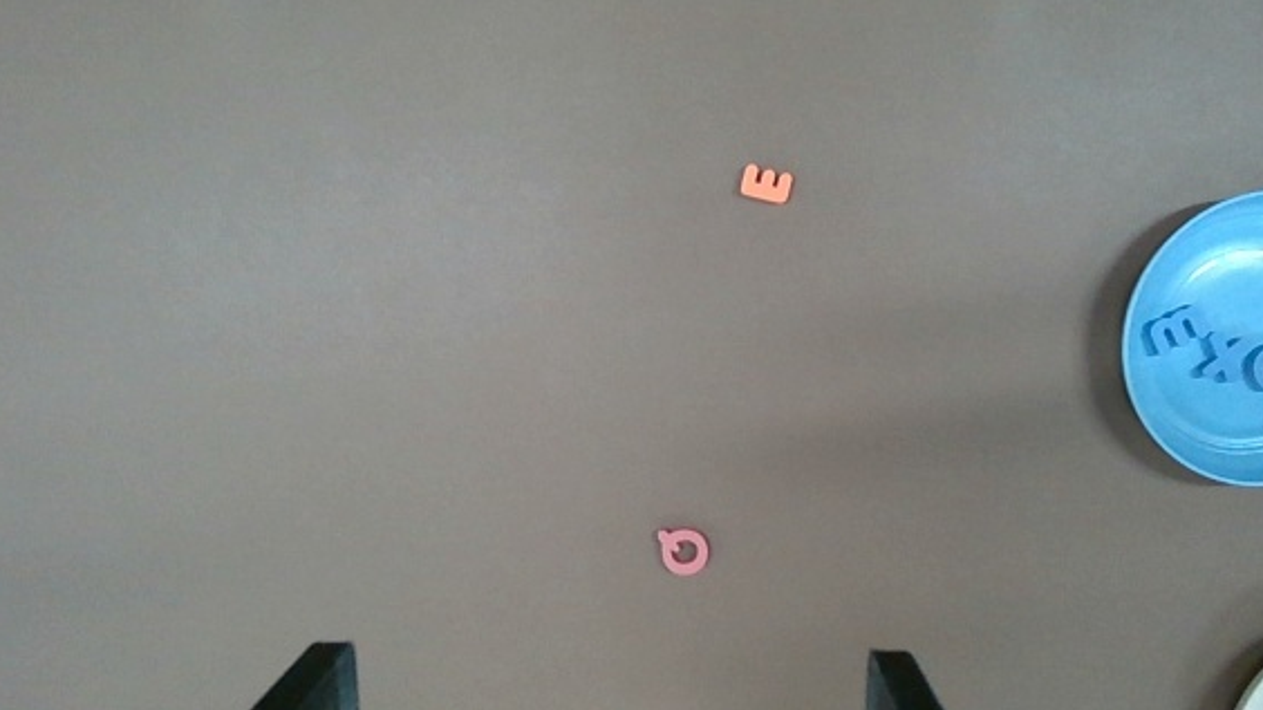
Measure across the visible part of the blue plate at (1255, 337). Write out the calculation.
True span ~ 19.7 cm
Opposite edges: (1248, 193), (1248, 484)
Span in pixels = 484 - 193 = 291 px
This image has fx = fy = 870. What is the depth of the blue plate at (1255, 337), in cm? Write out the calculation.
Distance from the camera = focal length * true span / span in pixels = 870 * 19.7 / 291 = 58.9 cm
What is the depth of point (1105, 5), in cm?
57.5
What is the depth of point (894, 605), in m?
0.619
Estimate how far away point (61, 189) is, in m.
0.587
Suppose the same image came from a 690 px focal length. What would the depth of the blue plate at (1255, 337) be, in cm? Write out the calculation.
Distance from the camera = focal length * true span / span in pixels = 690 * 19.7 / 291 = 46.7 cm
